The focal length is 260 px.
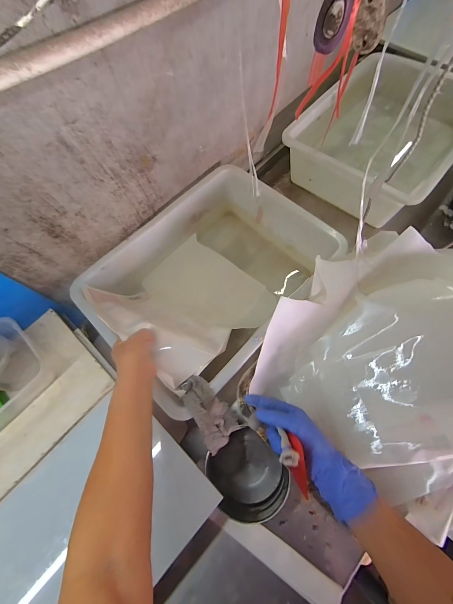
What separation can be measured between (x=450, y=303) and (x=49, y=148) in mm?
626

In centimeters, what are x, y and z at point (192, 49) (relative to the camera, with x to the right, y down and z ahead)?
(-5.4, -39.7, 40.3)

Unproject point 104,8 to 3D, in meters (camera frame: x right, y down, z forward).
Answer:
(-0.142, -0.341, 0.298)

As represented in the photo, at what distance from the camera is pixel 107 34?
0.292 metres

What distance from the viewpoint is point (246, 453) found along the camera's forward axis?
50.9cm

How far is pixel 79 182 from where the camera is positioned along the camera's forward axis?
1.329 feet

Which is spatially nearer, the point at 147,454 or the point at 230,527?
the point at 147,454

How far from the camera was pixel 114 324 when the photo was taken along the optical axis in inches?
17.60

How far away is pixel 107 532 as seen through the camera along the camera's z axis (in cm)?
24.7

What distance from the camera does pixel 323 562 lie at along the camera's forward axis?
0.435m

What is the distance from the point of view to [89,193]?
1.411 ft

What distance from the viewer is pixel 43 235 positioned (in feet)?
1.362

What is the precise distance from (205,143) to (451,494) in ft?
2.448

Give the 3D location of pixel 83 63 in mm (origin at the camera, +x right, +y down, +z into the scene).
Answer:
(-176, -294, 315)

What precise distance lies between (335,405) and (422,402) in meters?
0.129

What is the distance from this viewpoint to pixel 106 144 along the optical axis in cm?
39.9

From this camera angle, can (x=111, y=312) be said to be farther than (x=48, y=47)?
Yes

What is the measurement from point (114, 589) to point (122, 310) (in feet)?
1.250

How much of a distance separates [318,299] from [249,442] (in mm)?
319

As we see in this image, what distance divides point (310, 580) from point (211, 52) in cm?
91.0
